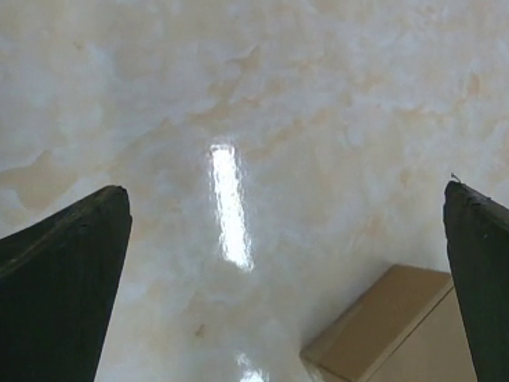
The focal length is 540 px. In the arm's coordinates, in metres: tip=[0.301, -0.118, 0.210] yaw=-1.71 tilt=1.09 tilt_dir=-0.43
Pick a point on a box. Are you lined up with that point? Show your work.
Box: pixel (393, 362)
Spot straight below the gripper: (128, 202)
Error right in the image ≈ 0.151 m
Error up in the image ≈ -0.096 m
Image right, in the arm's axes = (cos(yaw), sin(yaw)) = (cos(-1.71), sin(-1.71)) = (-0.139, -0.990)
Image up, in the arm's axes = (-sin(yaw), cos(yaw)) = (0.990, -0.139)
Move = error right × image right + error up × image up = 0.151 × (-0.139, -0.990) + (-0.096) × (0.990, -0.139) = (-0.116, -0.136) m
New position = tip + move = (0.301, -0.118) + (-0.116, -0.136) = (0.185, -0.254) m
Distance to move = √((-0.116)² + (-0.136)²) = 0.179 m
Lined up (within 0.02 m)? 0.179 ≥ 0.02, so no
